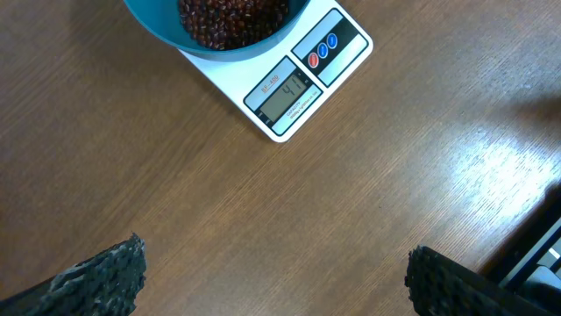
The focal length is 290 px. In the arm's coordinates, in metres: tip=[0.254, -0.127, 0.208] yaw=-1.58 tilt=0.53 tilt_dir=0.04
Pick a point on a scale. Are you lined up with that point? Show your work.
Scale: at (279, 83)
Where the gripper would land: (286, 204)
Error right in the image ≈ -0.008 m
Error up in the image ≈ 0.127 m
Image right, in the arm's axes = (cos(yaw), sin(yaw)) = (cos(-1.58), sin(-1.58)) = (-0.009, -1.000)
Image up, in the arm's axes = (-sin(yaw), cos(yaw)) = (1.000, -0.009)
Move = error right × image right + error up × image up = -0.008 × (-0.009, -1.000) + 0.127 × (1.000, -0.009) = (0.127, 0.007) m
New position = tip + move = (0.254, -0.127) + (0.127, 0.007) = (0.381, -0.120) m
Distance to move = √(0.127² + 0.007²) = 0.127 m
Lined up (within 0.02 m)? 0.127 ≥ 0.02, so no
